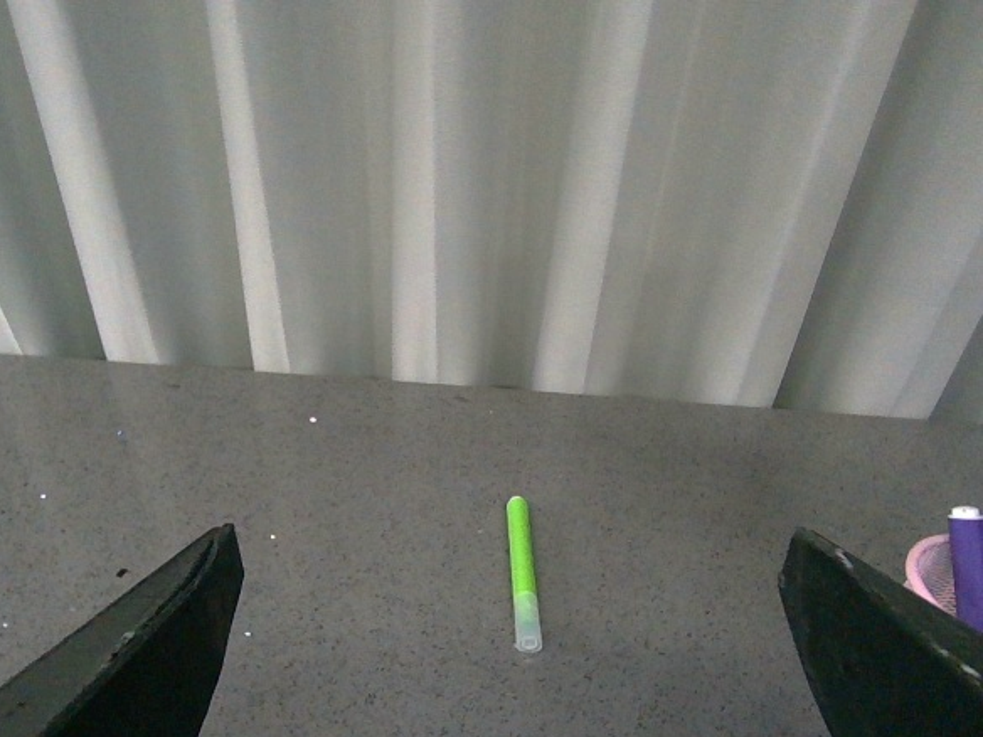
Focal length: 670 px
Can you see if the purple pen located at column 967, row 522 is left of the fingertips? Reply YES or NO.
NO
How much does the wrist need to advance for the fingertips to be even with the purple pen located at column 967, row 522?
0.195 m in the pointing direction.
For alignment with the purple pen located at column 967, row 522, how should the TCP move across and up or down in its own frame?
It's 0.265 m right and 0.154 m down in the gripper's frame.
